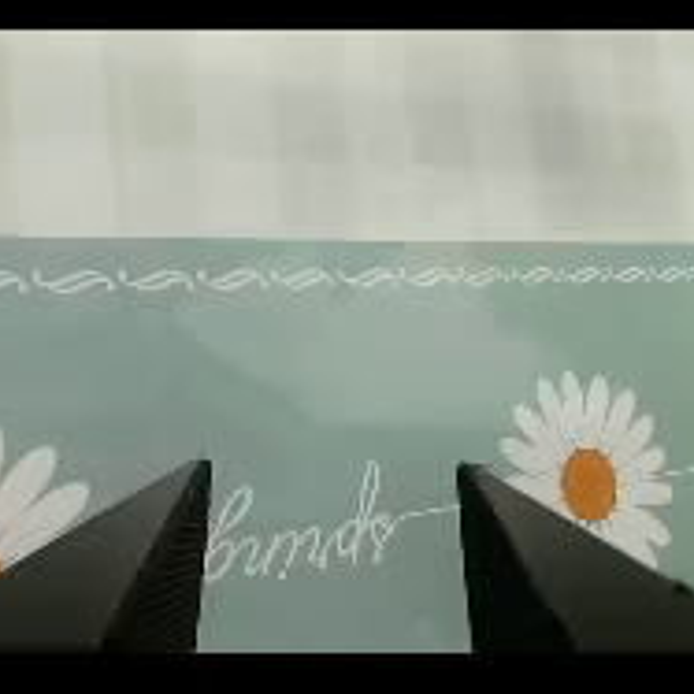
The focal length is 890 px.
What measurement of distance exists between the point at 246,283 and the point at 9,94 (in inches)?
4.90

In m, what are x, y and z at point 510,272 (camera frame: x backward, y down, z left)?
(-0.474, -0.039, -0.087)

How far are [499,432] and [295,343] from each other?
0.12 meters

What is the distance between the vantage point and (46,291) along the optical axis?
358 millimetres

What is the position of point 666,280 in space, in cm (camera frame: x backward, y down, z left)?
(-53.0, -4.0, -18.9)

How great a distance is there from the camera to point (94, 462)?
1.165 feet

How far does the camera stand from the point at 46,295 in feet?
1.18

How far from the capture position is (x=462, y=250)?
0.46m

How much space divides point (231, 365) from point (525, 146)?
0.22m

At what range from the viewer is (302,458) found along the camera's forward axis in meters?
0.40

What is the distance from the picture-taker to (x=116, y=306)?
1.217 ft

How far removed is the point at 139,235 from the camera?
1.250 feet

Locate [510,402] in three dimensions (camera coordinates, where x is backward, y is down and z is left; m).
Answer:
(-0.459, 0.029, -0.084)

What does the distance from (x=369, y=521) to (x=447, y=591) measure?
0.174 feet

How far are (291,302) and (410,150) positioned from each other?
0.359 ft

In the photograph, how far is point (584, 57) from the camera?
0.53 m

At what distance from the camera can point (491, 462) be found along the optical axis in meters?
0.45

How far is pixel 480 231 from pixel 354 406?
0.12m
